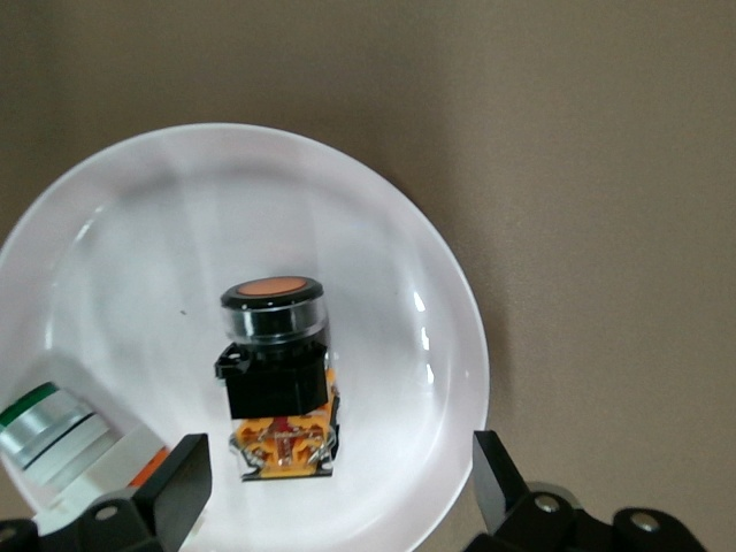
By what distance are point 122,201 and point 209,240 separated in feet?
0.109

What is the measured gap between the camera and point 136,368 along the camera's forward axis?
6.85 inches

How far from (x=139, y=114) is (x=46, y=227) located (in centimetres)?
5.1

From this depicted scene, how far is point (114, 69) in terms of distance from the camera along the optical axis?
0.519 ft

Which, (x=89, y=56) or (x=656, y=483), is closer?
(x=89, y=56)

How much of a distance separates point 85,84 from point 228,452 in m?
0.149

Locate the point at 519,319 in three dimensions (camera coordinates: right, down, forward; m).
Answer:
(0.057, 0.016, 0.172)

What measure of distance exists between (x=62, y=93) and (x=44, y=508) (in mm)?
146

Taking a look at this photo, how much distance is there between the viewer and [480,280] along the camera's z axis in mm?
170

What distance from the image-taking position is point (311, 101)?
0.159 metres

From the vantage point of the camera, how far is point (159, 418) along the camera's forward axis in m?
0.177

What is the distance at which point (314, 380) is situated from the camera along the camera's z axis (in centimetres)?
14.7

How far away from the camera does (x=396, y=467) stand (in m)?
0.177

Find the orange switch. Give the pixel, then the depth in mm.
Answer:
(276, 372), 143 mm

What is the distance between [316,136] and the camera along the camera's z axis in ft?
0.531

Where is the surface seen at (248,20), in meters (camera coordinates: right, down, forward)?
(-0.043, -0.091, 0.155)
